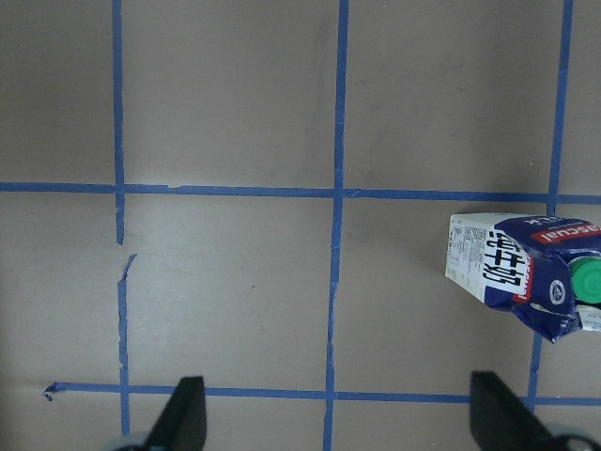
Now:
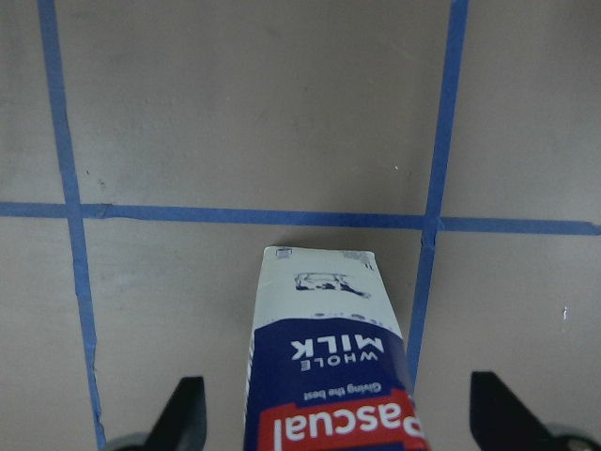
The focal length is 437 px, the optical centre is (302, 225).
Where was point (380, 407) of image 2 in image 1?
[586, 226]
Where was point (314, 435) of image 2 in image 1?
[561, 235]
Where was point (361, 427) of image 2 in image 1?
[581, 231]
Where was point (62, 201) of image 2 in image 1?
[332, 187]
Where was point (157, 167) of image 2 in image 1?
[390, 166]
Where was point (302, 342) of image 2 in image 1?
[528, 220]
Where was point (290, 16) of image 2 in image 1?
[471, 82]
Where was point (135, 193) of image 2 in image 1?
[376, 181]
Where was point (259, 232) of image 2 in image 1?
[448, 205]
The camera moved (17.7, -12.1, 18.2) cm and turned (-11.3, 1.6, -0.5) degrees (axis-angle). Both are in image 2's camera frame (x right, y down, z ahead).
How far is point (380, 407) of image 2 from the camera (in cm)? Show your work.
Match in image 1: (586, 226)
Lens distortion: small
With the camera's turn undone = (586, 226) rotated by (11.3, -1.6, 0.5) degrees = (574, 142)
Disparity in y = 142 - 407 = -265 px
Pixels from centre = 142 - 225 = -83 px
Depth = (focal length * move down - pixels from centre * move ahead) / disparity = (437 * (-12.1) - (-83) * 18.2) / (-265) = (-5287.7 - (-1510.6)) / (-265) = -3777.1 / (-265) = 14.3 cm
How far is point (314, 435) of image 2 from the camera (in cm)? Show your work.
Match in image 1: (561, 235)
Lens distortion: small
With the camera's turn undone = (561, 235) rotated by (11.3, -1.6, 0.5) degrees = (549, 151)
Disparity in y = 151 - 435 = -284 px
Pixels from centre = 151 - 225 = -74 px
Depth = (focal length * move down - pixels from centre * move ahead) / disparity = (437 * (-12.1) - (-74) * 18.2) / (-284) = (-5287.7 - (-1346.8)) / (-284) = -3940.9 / (-284) = 13.9 cm
